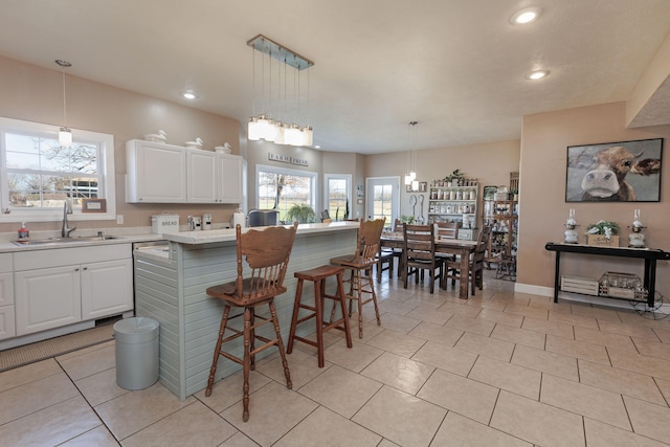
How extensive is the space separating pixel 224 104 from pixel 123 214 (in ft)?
6.28

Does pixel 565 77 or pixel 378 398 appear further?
pixel 565 77

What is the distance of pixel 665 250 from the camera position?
3.69 metres

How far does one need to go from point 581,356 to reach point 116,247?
4.52 m

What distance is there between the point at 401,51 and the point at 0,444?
12.3 feet

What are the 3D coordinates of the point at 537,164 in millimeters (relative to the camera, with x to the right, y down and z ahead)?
(2916, -844, 4406)

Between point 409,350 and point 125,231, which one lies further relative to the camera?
point 125,231

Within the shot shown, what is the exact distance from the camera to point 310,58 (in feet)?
9.39

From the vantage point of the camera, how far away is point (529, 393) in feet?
6.82

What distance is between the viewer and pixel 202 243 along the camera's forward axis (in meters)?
1.93

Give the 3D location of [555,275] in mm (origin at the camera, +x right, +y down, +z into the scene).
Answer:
(2990, 710, 4152)

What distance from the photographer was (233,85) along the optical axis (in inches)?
139

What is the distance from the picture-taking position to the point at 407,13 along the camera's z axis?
218 cm

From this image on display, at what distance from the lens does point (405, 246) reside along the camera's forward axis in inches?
181

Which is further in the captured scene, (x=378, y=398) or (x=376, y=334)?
(x=376, y=334)

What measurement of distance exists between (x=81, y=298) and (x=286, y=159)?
4.37 meters

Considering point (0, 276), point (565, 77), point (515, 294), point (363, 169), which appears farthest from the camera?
point (363, 169)

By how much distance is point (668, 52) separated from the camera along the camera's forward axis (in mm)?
2377

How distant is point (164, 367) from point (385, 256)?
3557 mm

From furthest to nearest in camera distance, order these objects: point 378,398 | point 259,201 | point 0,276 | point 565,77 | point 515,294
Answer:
point 259,201, point 515,294, point 565,77, point 0,276, point 378,398

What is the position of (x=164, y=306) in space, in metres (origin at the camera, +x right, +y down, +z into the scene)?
(-1.16, 0.57, 2.09)

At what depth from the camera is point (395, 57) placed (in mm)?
2826

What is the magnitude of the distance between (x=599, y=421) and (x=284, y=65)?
364cm
